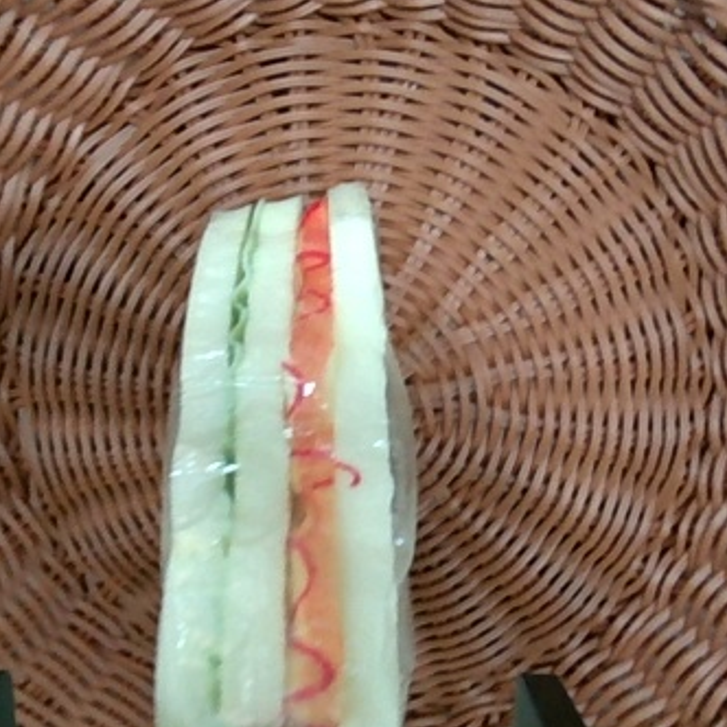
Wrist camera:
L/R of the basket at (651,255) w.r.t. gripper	right
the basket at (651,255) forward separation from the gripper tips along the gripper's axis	96 millimetres
